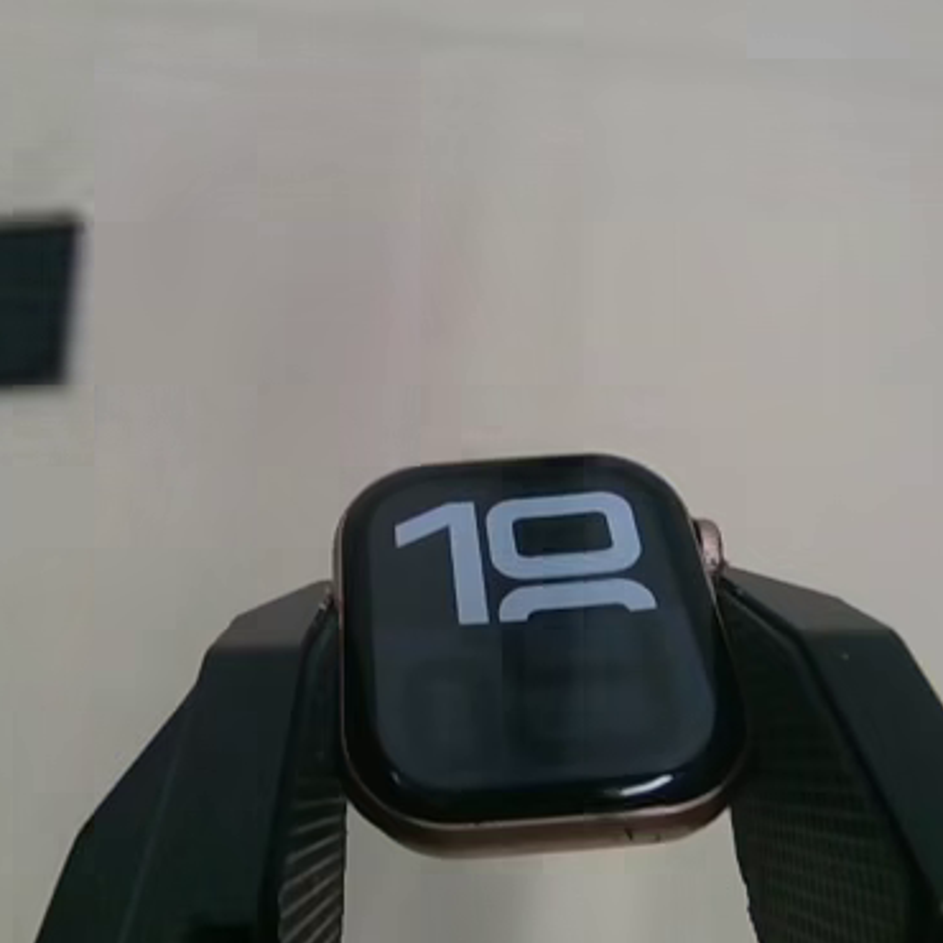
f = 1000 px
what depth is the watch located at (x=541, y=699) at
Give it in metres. 0.085 metres
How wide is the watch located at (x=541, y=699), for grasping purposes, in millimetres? 34 millimetres
